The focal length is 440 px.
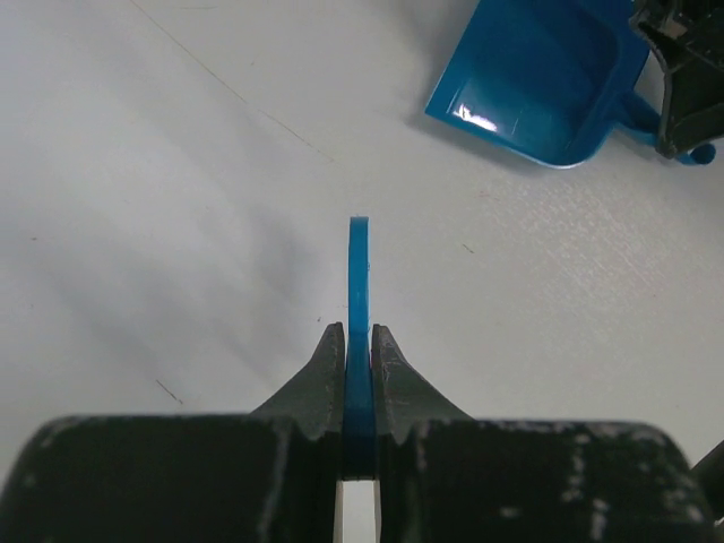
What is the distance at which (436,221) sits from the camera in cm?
31.1

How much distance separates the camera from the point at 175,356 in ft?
1.035

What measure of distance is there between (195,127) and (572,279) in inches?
11.38

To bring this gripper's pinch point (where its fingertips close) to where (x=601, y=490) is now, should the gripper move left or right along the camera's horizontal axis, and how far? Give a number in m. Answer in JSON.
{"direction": "right", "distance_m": 0.018}

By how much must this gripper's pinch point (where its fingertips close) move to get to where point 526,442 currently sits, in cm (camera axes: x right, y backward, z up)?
(1.4, 11.6, 0.5)

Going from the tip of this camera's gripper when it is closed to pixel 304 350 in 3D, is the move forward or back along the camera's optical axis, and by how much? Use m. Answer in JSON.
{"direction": "forward", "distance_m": 0.167}

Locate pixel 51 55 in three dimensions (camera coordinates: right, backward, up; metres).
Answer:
(-0.218, -0.300, 0.150)

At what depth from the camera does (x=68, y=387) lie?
316mm

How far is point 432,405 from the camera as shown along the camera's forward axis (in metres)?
0.080

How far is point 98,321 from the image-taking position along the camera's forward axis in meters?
0.313

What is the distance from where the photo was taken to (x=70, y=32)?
0.299m

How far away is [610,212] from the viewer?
31.2cm

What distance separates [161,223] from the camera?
30.9 centimetres

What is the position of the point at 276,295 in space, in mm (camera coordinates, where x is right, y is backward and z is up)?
(-64, -313, -16)

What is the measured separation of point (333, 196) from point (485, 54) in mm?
142

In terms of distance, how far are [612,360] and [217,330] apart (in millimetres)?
288

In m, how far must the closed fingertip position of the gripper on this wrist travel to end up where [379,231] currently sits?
0.168

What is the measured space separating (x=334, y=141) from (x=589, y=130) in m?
0.175

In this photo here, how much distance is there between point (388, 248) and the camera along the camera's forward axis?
1.022ft

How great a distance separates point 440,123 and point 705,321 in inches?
9.54

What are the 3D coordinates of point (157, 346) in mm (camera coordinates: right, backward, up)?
(-151, -315, -53)

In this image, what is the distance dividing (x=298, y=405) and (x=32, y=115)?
1.119 feet
